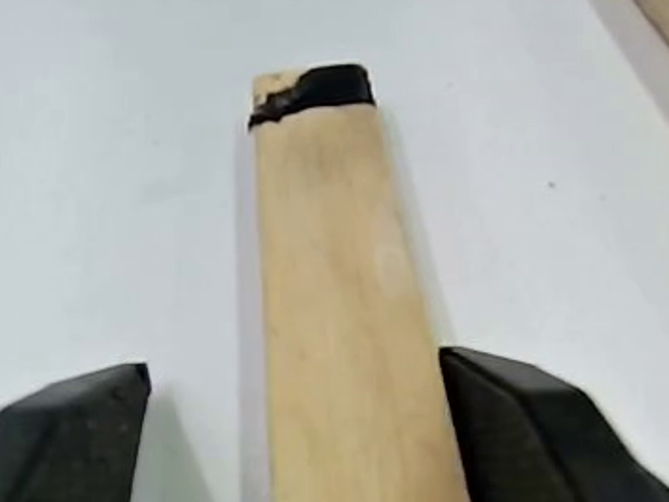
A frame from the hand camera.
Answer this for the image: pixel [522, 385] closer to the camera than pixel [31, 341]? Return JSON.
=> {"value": true}
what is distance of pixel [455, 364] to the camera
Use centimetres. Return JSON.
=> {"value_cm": 8.8}
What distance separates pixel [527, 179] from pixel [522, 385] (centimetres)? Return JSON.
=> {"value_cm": 7.2}
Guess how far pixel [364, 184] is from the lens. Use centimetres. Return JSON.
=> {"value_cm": 11.5}
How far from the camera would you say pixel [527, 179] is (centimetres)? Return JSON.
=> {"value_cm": 13.7}
